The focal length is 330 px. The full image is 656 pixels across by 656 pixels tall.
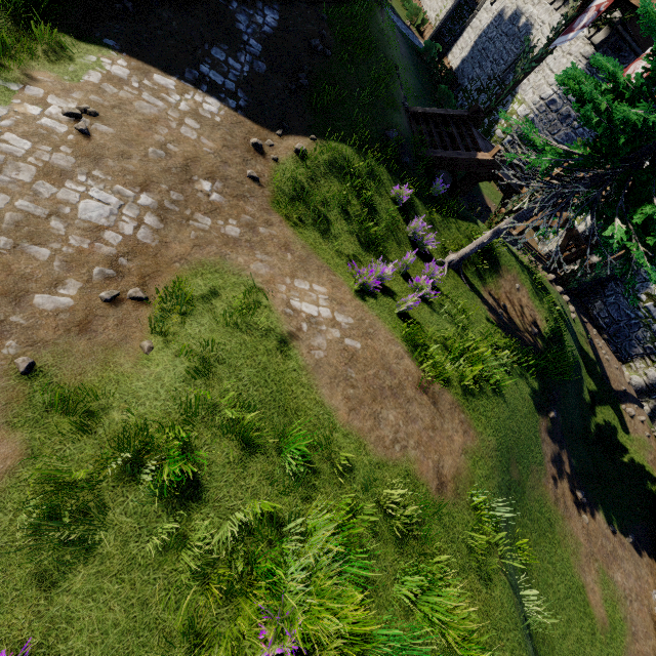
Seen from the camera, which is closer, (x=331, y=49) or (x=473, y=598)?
(x=473, y=598)

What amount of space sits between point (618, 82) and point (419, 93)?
1763cm

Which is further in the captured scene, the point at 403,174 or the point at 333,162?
the point at 403,174

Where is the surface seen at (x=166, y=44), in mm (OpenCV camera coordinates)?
(-3599, -6318, 7312)

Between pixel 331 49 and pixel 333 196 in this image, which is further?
pixel 331 49

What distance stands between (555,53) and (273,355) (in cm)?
2560

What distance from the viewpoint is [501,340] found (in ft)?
30.0

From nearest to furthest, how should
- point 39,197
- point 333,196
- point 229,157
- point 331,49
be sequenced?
point 39,197, point 229,157, point 333,196, point 331,49

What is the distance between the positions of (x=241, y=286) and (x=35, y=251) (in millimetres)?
2874

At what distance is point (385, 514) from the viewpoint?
185 inches

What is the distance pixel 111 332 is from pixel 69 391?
1.09 metres

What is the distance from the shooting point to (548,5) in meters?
20.5

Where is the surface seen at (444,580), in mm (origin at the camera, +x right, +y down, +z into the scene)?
(1603, 3481, 4520)

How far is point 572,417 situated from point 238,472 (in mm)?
11619

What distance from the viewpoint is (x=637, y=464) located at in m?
12.3

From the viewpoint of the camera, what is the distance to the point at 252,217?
6.96m

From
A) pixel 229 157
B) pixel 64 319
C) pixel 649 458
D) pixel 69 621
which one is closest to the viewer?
pixel 69 621

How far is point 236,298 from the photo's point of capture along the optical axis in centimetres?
539

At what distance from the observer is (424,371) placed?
667 centimetres

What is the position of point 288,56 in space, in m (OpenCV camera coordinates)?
(-1.06, -7.30, 8.84)

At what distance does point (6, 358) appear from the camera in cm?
391

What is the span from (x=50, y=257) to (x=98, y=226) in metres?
0.86

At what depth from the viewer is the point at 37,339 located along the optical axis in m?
4.16
